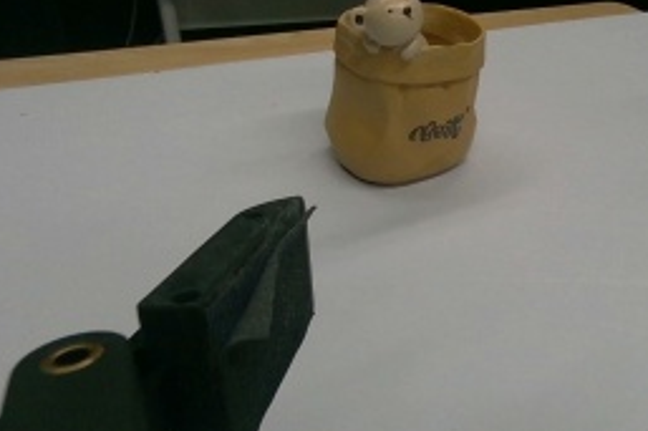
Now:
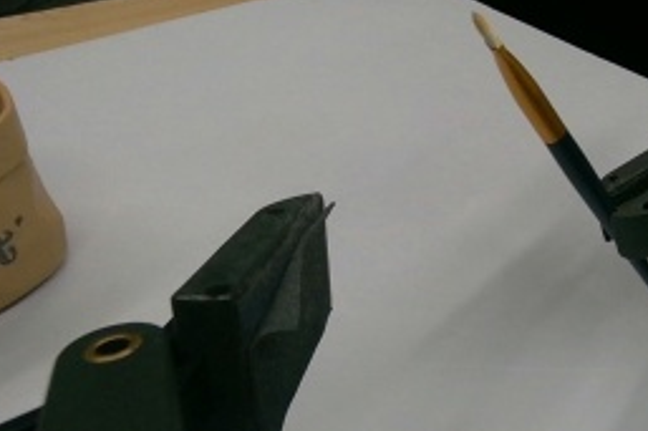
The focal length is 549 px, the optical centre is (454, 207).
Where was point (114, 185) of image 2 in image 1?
[486, 121]
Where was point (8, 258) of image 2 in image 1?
[455, 134]
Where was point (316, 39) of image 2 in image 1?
[614, 52]
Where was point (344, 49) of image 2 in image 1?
[638, 61]
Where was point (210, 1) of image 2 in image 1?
[520, 24]
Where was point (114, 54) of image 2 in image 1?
hidden
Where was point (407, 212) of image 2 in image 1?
out of view
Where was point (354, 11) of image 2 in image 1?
[641, 36]
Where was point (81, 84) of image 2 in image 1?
hidden
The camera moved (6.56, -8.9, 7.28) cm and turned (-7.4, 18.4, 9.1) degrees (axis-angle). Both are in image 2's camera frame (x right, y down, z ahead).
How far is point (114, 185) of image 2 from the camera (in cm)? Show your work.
Same point in image 1: (486, 121)
Lens distortion: small
Without the rotation = (486, 121) rotated by (7.4, -18.4, -9.1) degrees = (284, 52)
Parallax in x = 284 - 114 = 170 px
Pixels from centre = 284 - 454 = -170 px
Depth = (focal length × move right - pixels from centre × move ahead) / parallax = (549 × 6.56 - (-170) × 7.28) / 170 = (3601.44 - (-1237.6)) / 170 = 4839.04 / 170 = 28.5 cm
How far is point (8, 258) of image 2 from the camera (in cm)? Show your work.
Same point in image 1: (455, 134)
Lens distortion: small
Without the rotation = (455, 134) rotated by (7.4, -18.4, -9.1) degrees = (252, 69)
Parallax in x = 252 - 8 = 244 px
Pixels from centre = 252 - 454 = -202 px
Depth = (focal length × move right - pixels from centre × move ahead) / parallax = (549 × 6.56 - (-202) × 7.28) / 244 = (3601.44 - (-1470.56)) / 244 = 5072 / 244 = 20.8 cm
